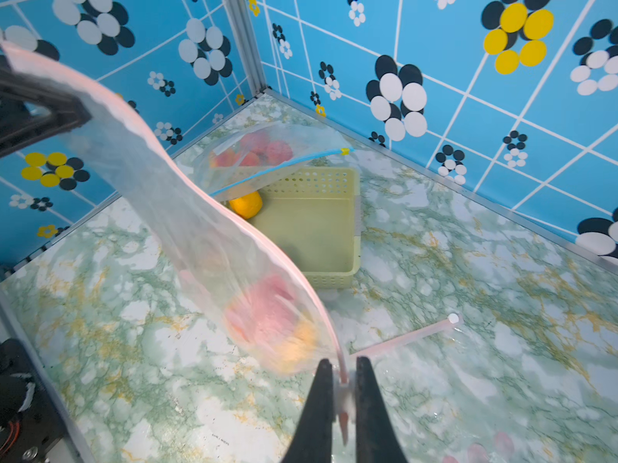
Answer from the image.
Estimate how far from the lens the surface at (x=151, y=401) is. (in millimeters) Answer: 414 millimeters.
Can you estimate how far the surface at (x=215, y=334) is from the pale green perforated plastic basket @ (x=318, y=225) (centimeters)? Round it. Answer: 26 centimeters.
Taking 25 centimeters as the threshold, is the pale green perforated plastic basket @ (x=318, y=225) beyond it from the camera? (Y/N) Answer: Y.
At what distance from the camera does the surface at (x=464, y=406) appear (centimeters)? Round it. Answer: 36 centimeters.
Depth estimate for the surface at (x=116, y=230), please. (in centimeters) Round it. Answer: 58 centimeters.
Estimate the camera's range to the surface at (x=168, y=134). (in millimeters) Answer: 704 millimeters.
